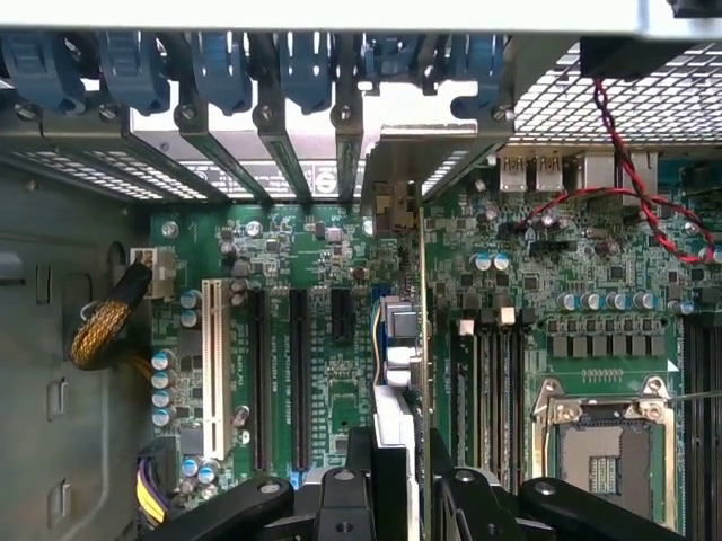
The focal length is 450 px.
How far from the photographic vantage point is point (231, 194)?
0.684 ft

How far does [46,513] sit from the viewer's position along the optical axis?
156mm

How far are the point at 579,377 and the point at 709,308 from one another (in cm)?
7.9

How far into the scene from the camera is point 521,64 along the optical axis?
120 millimetres

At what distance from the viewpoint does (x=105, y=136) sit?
116mm

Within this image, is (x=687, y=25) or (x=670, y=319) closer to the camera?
(x=687, y=25)

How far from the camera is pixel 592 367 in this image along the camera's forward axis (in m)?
0.231

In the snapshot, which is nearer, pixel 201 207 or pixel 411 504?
pixel 411 504

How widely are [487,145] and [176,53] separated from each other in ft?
0.285

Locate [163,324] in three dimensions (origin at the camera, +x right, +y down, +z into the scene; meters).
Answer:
(-0.099, 0.024, 0.223)

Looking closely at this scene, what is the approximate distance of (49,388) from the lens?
158 millimetres

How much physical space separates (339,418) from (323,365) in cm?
2.8

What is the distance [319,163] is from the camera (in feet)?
0.739

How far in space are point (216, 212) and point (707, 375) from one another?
271 mm

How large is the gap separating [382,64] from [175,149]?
6.8 centimetres

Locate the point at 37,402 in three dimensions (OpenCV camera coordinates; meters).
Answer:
(-0.112, 0.044, 0.152)

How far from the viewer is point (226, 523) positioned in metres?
0.081

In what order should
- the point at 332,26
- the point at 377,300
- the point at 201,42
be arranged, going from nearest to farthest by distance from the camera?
1. the point at 332,26
2. the point at 201,42
3. the point at 377,300

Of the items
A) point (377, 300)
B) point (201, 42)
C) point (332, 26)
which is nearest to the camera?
point (332, 26)

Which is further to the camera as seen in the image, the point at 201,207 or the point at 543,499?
the point at 201,207

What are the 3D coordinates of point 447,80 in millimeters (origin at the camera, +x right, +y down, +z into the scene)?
(22, -49, 110)

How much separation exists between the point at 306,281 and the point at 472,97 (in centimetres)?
13.7

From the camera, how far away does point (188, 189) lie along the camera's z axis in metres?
0.191
